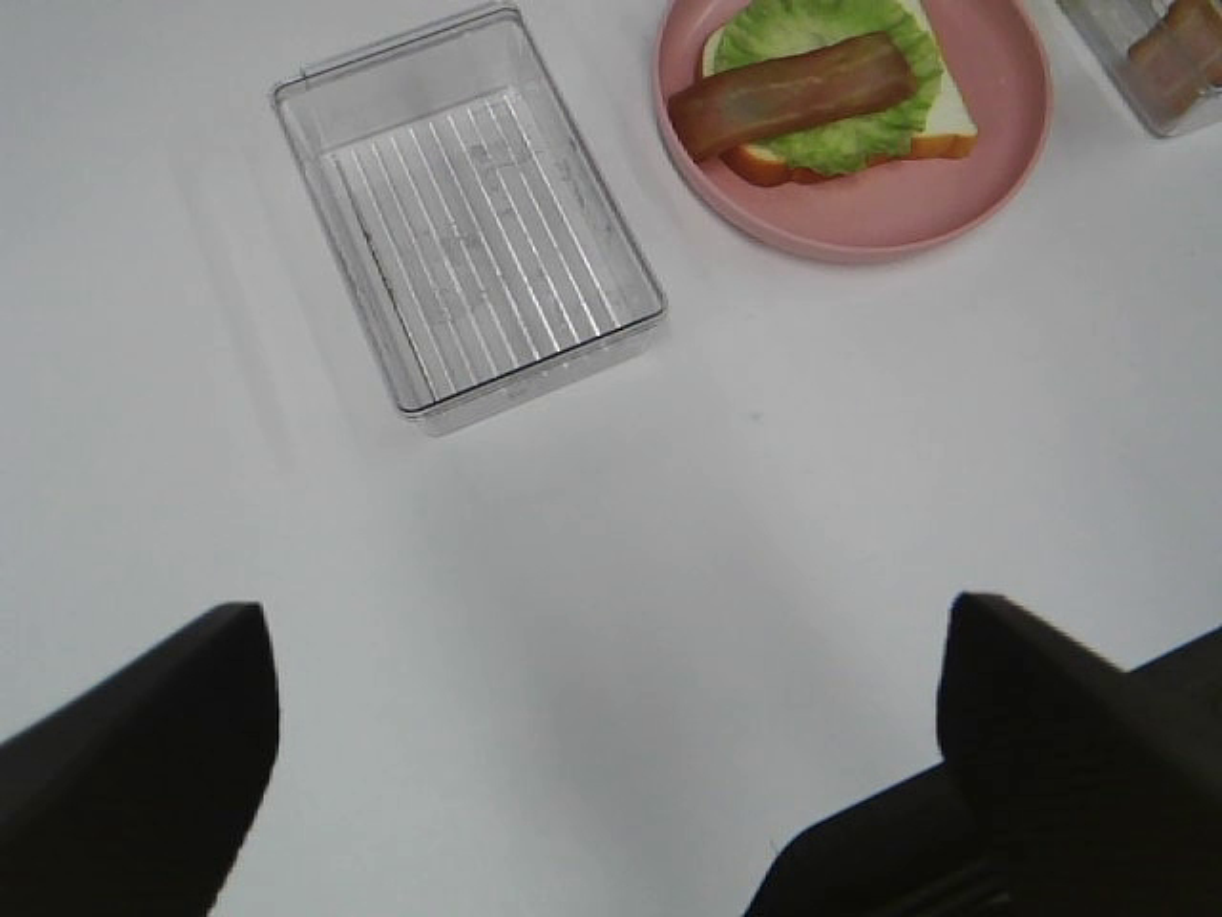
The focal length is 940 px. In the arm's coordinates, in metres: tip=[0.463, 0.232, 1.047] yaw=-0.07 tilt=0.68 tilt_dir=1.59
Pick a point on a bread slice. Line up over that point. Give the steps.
Bread slice: at (948, 138)
Going straight down, the gripper lands at: (639, 709)
Offset right in the picture ≈ 0.162 m
Offset up in the picture ≈ 0.285 m
Picture right, in the arm's axes = (cos(yaw), sin(yaw)) = (cos(-0.07), sin(-0.07)) = (0.998, -0.070)
Picture up, in the arm's axes = (-sin(yaw), cos(yaw)) = (0.070, 0.998)
Move = offset right × picture right + offset up × picture up = 0.162 × (0.998, -0.070) + 0.285 × (0.070, 0.998) = (0.182, 0.273) m
Target = tip + move = (0.463, 0.232) + (0.182, 0.273) = (0.645, 0.505) m
Length of the move = √(0.182² + 0.273²) = 0.328 m
Lined up already (within 0.02 m)? 0.328 ≥ 0.02, so no
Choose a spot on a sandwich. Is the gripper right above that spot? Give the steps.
Sandwich: at (812, 90)
Going straight down, the gripper lands at: (639, 709)
Offset right in the picture ≈ 0.091 m
Offset up in the picture ≈ 0.305 m
Picture right, in the arm's axes = (cos(yaw), sin(yaw)) = (cos(-0.07), sin(-0.07)) = (0.998, -0.070)
Picture up, in the arm's axes = (-sin(yaw), cos(yaw)) = (0.070, 0.998)
Move = offset right × picture right + offset up × picture up = 0.091 × (0.998, -0.070) + 0.305 × (0.070, 0.998) = (0.112, 0.298) m
Target = tip + move = (0.463, 0.232) + (0.112, 0.298) = (0.575, 0.530) m
Length of the move = √(0.112² + 0.298²) = 0.318 m
Lined up (within 0.02 m)? 0.318 ≥ 0.02, so no
